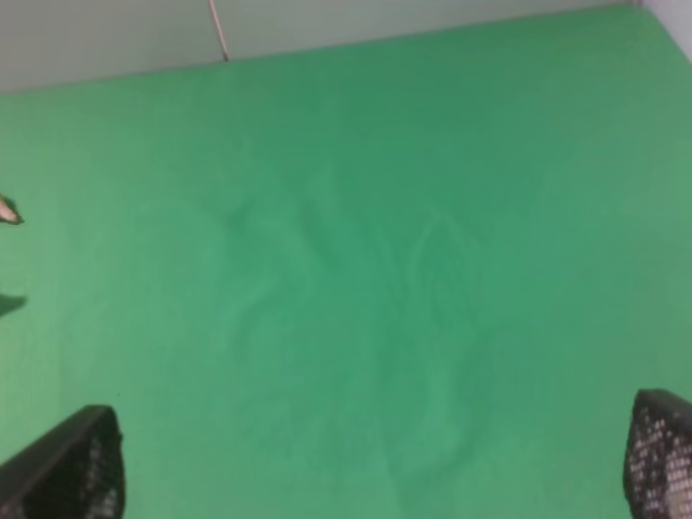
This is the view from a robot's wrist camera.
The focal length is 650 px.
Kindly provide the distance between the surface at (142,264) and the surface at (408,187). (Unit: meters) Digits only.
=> 0.209
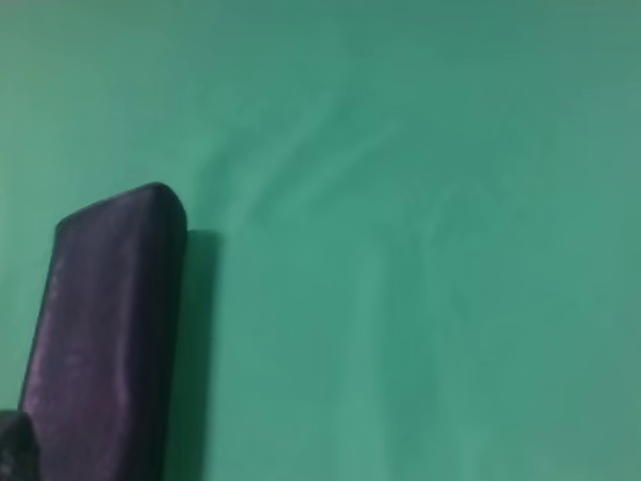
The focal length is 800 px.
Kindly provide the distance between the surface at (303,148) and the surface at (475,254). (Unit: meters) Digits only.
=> 0.136
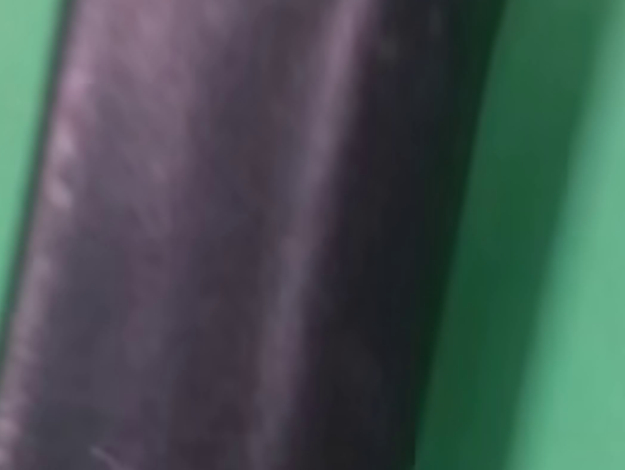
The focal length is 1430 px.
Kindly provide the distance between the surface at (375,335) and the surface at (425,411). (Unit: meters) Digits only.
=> 0.032
